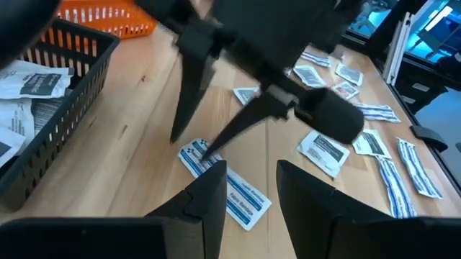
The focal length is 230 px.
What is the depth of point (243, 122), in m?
0.174
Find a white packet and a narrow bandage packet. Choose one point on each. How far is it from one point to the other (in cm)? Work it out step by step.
White packet: at (327, 154), depth ≈ 27.2 cm
Narrow bandage packet: at (425, 186), depth ≈ 29.0 cm
Gap in the image plane ≈ 13.8 cm
Depth gap = 29.0 - 27.2 = 1.8 cm
Total distance = sqrt(gap in the image plane^2 + depth gap^2) = sqrt(13.8^2 + 1.8^2) = 13.9 cm
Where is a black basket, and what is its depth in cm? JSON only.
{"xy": [73, 46], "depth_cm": 20.5}
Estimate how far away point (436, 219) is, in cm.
3.6
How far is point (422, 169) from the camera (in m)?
0.315
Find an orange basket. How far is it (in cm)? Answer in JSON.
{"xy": [112, 16], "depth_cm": 25.8}
